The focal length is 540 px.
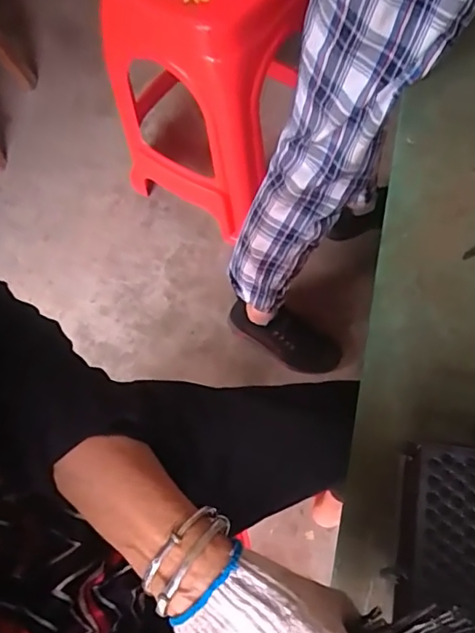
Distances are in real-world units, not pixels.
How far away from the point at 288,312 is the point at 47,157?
0.849 meters

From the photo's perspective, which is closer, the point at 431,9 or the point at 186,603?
the point at 186,603

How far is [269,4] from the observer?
3.129ft

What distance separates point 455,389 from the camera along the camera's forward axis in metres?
0.466

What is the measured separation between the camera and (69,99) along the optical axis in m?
1.594

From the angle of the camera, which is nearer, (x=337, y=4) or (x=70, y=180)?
(x=337, y=4)

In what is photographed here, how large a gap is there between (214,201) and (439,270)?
76.2 centimetres

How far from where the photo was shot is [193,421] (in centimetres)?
54.0

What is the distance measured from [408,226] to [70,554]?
0.438 m

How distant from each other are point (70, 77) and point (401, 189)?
4.544 ft

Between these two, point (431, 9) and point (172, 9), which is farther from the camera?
point (172, 9)

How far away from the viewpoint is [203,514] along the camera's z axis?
306 mm

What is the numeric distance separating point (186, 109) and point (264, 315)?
2.351 feet

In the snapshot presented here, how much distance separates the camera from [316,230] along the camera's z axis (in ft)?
2.807

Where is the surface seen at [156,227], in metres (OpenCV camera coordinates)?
(-0.189, -0.205, 1.357)

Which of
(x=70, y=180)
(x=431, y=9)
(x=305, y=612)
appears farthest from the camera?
(x=70, y=180)

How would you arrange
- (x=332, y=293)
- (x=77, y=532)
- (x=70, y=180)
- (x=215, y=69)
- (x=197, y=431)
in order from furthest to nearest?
(x=70, y=180) → (x=332, y=293) → (x=215, y=69) → (x=197, y=431) → (x=77, y=532)

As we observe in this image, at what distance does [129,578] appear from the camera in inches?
14.98

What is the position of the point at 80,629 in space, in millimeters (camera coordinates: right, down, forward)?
(-106, 211, 348)

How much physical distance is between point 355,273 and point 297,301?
0.143m

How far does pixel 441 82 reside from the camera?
2.158ft

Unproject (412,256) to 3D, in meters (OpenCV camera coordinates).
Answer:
(0.181, -0.060, 0.546)

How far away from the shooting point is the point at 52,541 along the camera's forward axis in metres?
0.363
